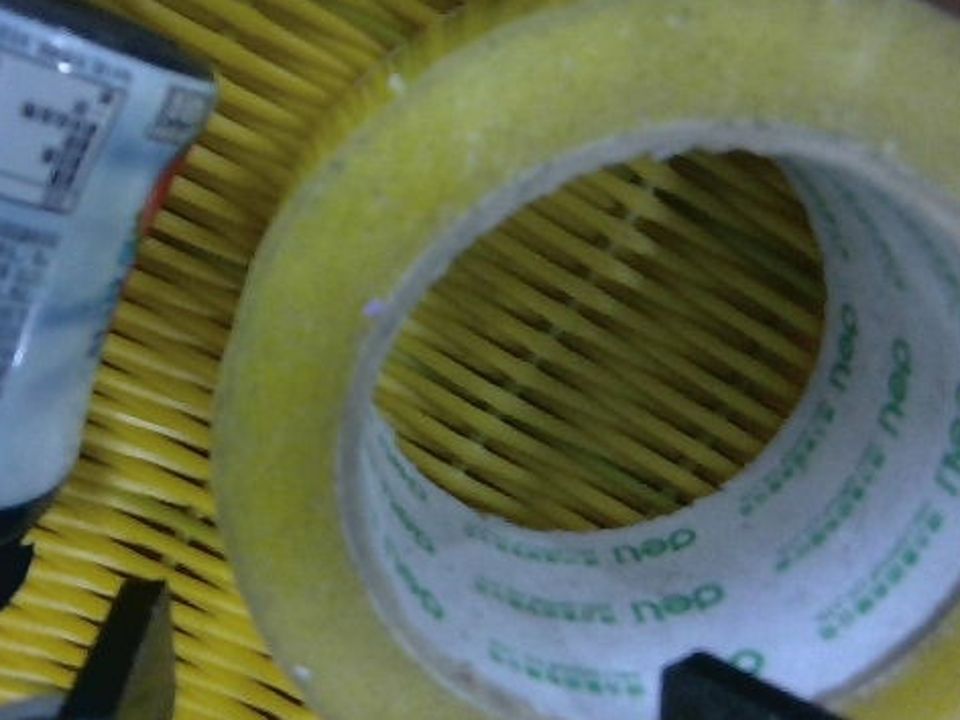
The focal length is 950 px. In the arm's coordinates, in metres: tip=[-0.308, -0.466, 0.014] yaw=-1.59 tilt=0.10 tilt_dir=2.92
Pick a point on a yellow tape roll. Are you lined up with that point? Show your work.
Yellow tape roll: pixel (440, 625)
Where the gripper would land: (411, 609)
Error right in the picture ≈ 0.003 m
Error up in the picture ≈ 0.010 m
Picture right, in the arm's axes = (cos(yaw), sin(yaw)) = (cos(-1.59), sin(-1.59)) = (-0.019, -1.000)
Picture up, in the arm's axes = (-sin(yaw), cos(yaw)) = (1.000, -0.019)
Move = error right × picture right + error up × picture up = 0.003 × (-0.019, -1.000) + 0.010 × (1.000, -0.019) = (0.010, -0.003) m
New position = tip + move = (-0.308, -0.466) + (0.010, -0.003) = (-0.298, -0.469) m
Length of the move = √(0.010² + (-0.003)²) = 0.010 m
Lined up (within 0.02 m)? 0.010 < 0.02, so yes
